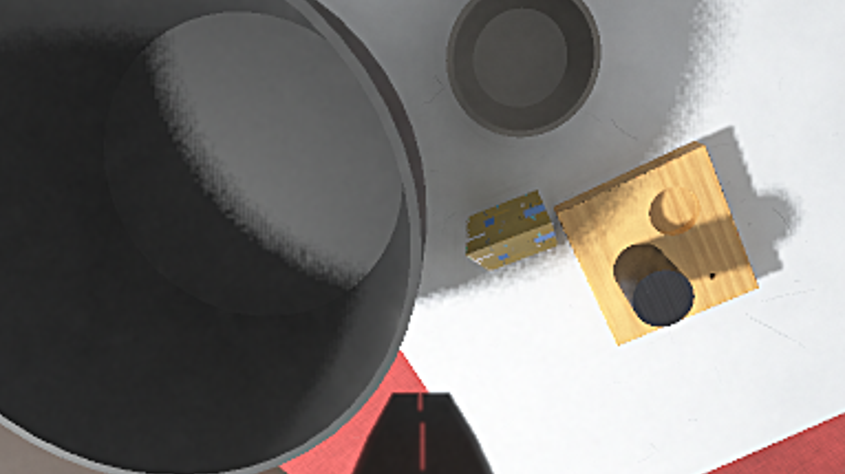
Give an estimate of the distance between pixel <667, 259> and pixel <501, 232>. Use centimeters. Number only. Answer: 9.9
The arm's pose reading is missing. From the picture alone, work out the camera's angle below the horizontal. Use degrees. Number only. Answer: 74
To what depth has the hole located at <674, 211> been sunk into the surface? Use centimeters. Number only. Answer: 1.0
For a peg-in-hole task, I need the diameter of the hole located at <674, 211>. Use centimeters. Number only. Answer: 2.9
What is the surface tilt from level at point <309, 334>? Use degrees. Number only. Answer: 77
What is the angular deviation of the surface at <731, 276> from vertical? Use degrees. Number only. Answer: 90
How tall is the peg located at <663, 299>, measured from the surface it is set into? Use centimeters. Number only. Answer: 5.3
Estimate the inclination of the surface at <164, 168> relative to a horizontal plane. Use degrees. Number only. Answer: 0
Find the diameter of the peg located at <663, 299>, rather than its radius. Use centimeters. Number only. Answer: 3.2
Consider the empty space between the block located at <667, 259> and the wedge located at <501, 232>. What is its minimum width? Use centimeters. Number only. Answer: 0.5
